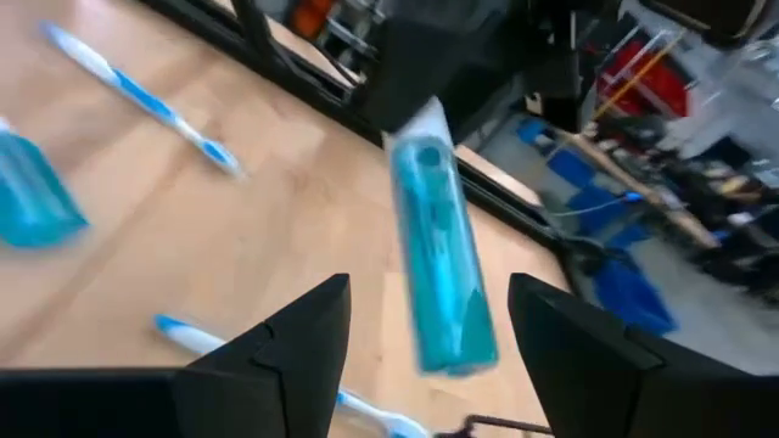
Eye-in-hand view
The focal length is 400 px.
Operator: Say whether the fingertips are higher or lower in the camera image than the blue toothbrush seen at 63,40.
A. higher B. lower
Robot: B
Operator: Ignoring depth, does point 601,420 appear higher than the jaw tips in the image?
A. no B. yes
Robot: A
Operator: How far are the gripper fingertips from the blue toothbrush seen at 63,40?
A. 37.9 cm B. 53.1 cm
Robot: A
